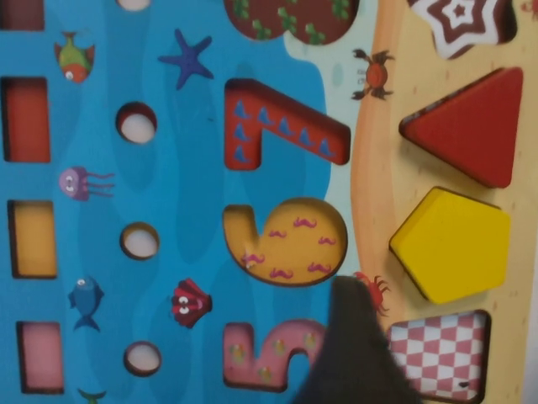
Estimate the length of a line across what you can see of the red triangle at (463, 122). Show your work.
True span: about 2.8 cm
Opposite edges: (417, 117), (516, 128)
Span in pixels = sqrt((516 - 417)^2 + (128 - 117)^2) = 100 px
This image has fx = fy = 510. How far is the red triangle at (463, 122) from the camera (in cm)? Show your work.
Depth = focal length * true span / span in pixels = 510 * 2.8 / 100 = 14.3 cm
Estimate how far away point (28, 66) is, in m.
0.15
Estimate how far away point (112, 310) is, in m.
0.16
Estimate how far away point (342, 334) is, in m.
0.08
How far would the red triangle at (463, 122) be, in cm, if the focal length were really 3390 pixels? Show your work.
Depth = focal length * true span / span in pixels = 3390 * 2.8 / 100 = 94.9 cm
